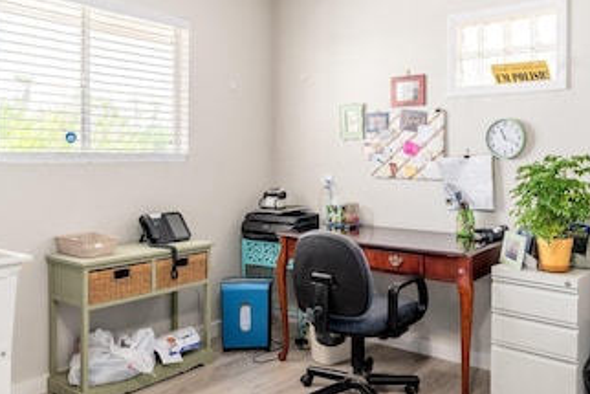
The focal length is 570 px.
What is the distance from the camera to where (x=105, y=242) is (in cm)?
327

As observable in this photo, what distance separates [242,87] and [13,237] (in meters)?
1.83

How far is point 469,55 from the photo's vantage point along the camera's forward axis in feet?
11.1

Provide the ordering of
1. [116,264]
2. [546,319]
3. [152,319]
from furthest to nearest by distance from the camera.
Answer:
[152,319] → [116,264] → [546,319]

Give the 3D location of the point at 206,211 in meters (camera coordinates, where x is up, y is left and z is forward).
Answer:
(-0.09, 0.59, 4.03)

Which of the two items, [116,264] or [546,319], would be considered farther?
[116,264]

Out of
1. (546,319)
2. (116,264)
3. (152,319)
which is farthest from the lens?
(152,319)

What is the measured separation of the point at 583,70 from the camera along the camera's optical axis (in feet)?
9.50

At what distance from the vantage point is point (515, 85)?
316cm

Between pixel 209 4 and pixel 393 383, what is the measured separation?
8.98 feet

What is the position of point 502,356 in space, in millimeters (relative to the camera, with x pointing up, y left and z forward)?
(-786, -1039, 2769)

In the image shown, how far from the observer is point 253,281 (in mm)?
3876

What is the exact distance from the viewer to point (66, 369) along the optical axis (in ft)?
10.7

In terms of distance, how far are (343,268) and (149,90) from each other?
1.84m

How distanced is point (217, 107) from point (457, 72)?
66.4 inches

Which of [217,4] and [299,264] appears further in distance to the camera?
[217,4]

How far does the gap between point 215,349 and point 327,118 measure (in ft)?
5.77

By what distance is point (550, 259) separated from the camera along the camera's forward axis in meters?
2.64

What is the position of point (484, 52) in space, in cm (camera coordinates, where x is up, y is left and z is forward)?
(89, -117, 331)

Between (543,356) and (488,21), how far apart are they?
1.93 metres

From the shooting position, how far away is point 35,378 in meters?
3.26

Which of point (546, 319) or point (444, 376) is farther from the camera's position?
point (444, 376)

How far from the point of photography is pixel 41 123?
321 centimetres
